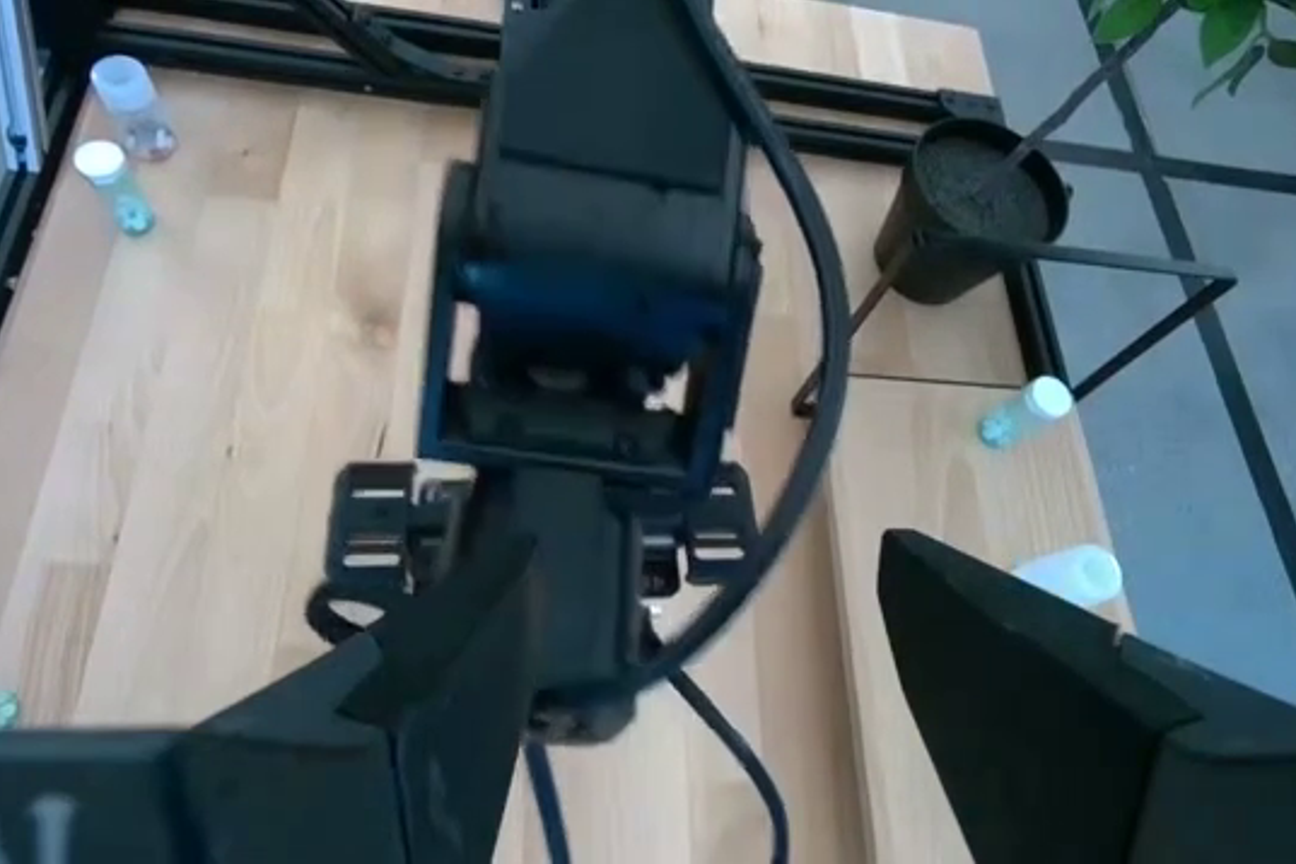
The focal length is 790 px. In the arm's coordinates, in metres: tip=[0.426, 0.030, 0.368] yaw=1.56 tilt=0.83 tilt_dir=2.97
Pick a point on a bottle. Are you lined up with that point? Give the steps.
Bottle: at (1038, 404)
Spot straight below the gripper: (538, 745)
Gap right in the image ~ 0.292 m
Gap up in the image ~ 0.192 m
Image right, in the arm's axes = (cos(yaw), sin(yaw)) = (cos(1.56), sin(1.56)) = (0.011, 1.000)
Image up, in the arm's axes = (-sin(yaw), cos(yaw)) = (-1.000, 0.011)
Move = gap right * image right + gap up * image up = 0.292 * (0.011, 1.000) + 0.192 * (-1.000, 0.011) = (-0.189, 0.294) m
Target = tip + move = (0.426, 0.030) + (-0.189, 0.294) = (0.237, 0.324) m
Distance to move = sqrt((-0.189)**2 + 0.294**2) = 0.350 m
Lined up (within 0.02 m)? 0.350 >= 0.02, so no
